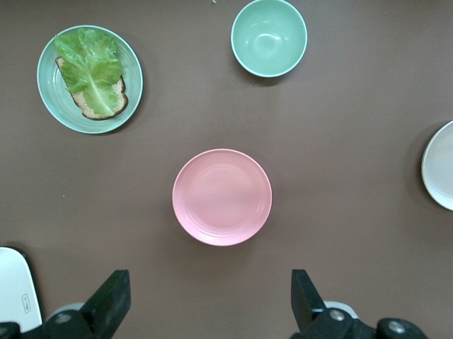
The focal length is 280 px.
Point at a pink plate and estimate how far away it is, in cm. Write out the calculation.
Pixel: (222, 193)
Endpoints: (173, 197), (271, 197)
Size in the image = 271 − 173 = 98 px
Real size ≈ 19.6 cm
Depth = focal length × real size / size in the image = 280 × 19.6 / 98 = 56.0 cm
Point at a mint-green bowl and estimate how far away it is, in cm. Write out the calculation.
Pixel: (270, 28)
Endpoints: (231, 38), (306, 38)
Size in the image = 306 − 231 = 75 px
Real size ≈ 13.7 cm
Depth = focal length × real size / size in the image = 280 × 13.7 / 75 = 51.1 cm
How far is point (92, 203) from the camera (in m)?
0.568
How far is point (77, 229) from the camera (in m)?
0.575
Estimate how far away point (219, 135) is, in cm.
55.2
